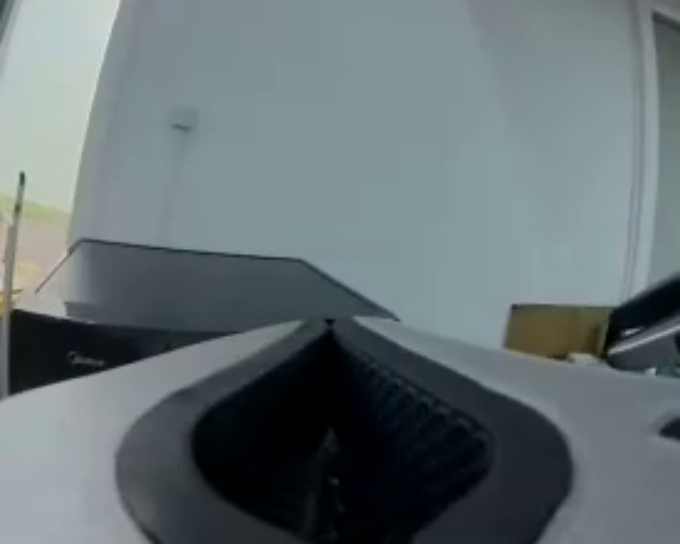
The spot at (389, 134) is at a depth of 127 centimetres.
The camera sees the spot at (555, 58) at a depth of 126 centimetres.
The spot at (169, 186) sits 125 centimetres from the camera.
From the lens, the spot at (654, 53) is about 129 centimetres away.
